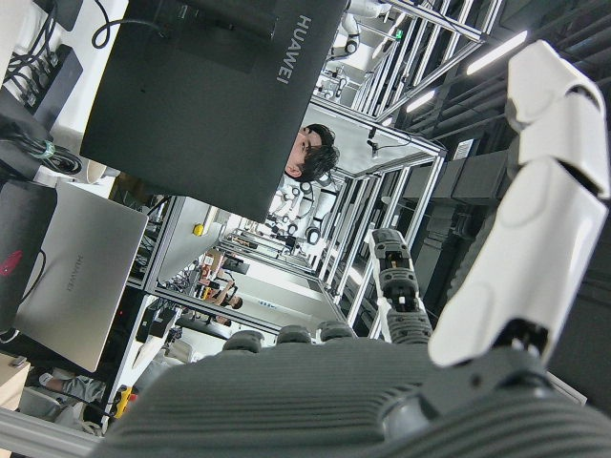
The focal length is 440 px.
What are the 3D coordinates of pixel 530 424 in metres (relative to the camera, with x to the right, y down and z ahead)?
(0.032, 0.028, 0.064)

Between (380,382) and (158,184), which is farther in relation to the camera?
(158,184)

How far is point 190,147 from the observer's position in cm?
68.4

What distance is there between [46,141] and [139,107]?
0.476 ft

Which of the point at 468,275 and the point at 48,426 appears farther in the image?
the point at 48,426

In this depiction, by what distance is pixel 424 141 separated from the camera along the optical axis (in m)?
2.262

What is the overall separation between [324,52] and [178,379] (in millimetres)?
670

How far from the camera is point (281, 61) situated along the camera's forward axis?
0.674 m

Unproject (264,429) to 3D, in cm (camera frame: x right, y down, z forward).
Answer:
(-0.7, 3.4, 7.5)

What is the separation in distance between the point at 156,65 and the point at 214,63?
0.301ft

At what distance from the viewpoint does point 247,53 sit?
673 millimetres

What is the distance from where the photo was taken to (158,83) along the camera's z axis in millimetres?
683

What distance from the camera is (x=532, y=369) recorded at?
0.069 metres

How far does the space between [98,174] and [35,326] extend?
31.9 centimetres

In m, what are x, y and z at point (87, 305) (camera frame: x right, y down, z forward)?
(-0.410, 0.138, 0.827)

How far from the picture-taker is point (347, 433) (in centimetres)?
7.4

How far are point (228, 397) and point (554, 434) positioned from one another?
0.053 m

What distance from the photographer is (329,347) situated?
100 mm

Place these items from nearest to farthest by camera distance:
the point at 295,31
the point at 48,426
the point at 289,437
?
the point at 289,437, the point at 48,426, the point at 295,31

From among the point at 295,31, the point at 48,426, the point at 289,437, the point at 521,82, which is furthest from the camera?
the point at 295,31

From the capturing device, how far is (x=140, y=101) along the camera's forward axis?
27.04 inches

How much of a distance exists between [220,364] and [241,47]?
2.176ft

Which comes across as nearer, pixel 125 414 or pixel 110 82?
pixel 125 414
